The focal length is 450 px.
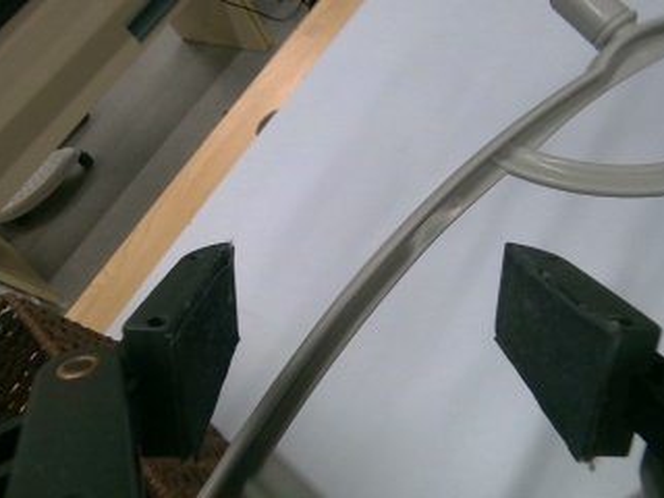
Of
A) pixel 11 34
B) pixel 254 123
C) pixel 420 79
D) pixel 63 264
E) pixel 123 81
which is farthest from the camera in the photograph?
pixel 123 81

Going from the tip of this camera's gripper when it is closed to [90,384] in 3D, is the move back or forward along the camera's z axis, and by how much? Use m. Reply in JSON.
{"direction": "back", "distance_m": 0.050}

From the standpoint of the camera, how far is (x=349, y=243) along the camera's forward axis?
35.8cm

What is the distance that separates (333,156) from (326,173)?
0.060 ft

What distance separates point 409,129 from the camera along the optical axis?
392mm

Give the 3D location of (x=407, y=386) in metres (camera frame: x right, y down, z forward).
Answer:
(0.048, 0.088, 0.287)

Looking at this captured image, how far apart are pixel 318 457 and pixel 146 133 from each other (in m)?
1.642

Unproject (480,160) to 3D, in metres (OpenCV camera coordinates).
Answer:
(0.042, -0.025, 0.129)

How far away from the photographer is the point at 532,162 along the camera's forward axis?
127 mm

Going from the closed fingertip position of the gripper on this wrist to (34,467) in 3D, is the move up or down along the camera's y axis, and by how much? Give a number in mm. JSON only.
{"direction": "down", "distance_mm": 18}

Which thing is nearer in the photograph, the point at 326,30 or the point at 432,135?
the point at 432,135

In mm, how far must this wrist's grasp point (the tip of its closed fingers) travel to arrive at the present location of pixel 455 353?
195

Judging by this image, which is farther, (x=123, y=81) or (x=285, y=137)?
(x=123, y=81)

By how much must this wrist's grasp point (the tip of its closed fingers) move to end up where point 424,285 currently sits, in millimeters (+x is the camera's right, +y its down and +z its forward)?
(57, 18, 203)

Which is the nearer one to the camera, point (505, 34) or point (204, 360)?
point (204, 360)

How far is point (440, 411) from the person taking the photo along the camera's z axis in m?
0.272

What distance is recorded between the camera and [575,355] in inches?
3.04

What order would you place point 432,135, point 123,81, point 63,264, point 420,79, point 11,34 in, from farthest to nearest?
1. point 123,81
2. point 63,264
3. point 11,34
4. point 420,79
5. point 432,135

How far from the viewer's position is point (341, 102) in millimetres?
442

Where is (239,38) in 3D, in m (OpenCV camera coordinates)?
(-0.341, -0.776, 1.643)

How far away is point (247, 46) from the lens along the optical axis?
1.659 metres

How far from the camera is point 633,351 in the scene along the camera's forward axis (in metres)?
0.069

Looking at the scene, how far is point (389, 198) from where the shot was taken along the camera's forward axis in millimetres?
365

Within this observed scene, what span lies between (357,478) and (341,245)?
0.547 feet

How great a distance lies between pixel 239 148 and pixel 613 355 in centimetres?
47.4

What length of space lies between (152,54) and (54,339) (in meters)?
2.016

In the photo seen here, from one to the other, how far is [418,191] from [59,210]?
1.681 m
